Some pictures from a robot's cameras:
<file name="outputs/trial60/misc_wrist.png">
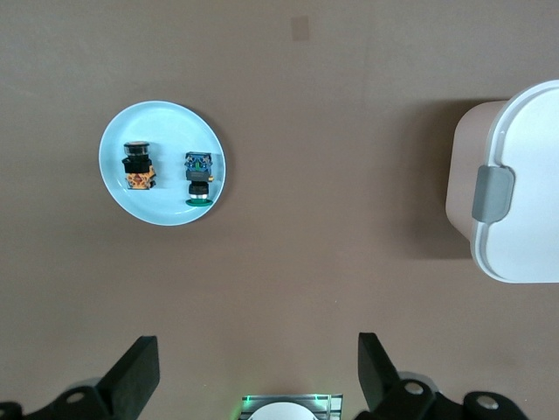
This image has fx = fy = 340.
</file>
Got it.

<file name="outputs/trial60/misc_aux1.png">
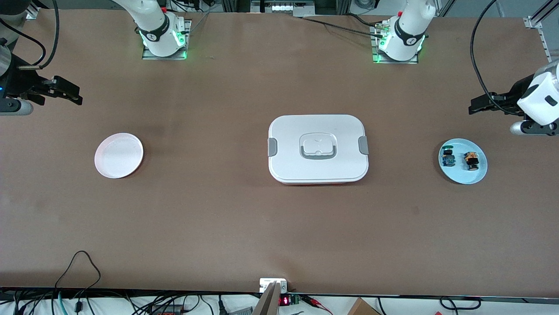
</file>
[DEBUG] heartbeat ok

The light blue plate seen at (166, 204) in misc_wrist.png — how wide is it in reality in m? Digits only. 0.186
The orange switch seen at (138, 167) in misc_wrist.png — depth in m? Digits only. 0.486
